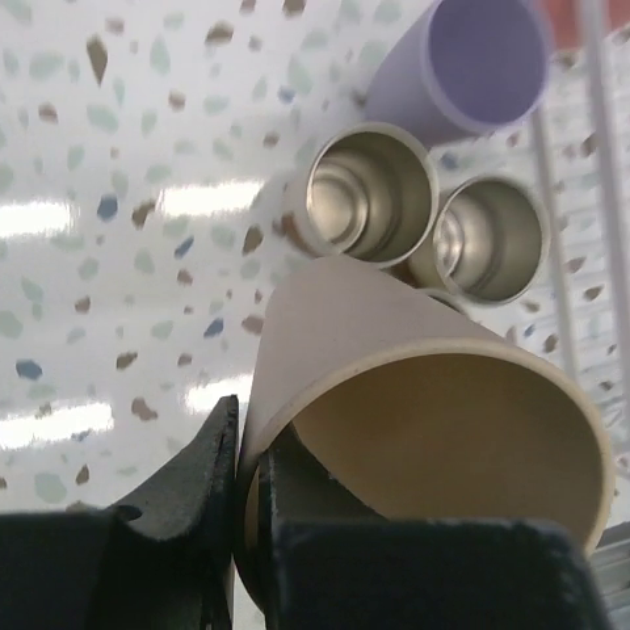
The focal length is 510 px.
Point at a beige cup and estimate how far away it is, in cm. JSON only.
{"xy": [437, 420], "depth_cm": 17.9}
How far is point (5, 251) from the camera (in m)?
0.31
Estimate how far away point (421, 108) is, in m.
0.28
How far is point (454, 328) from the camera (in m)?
0.12
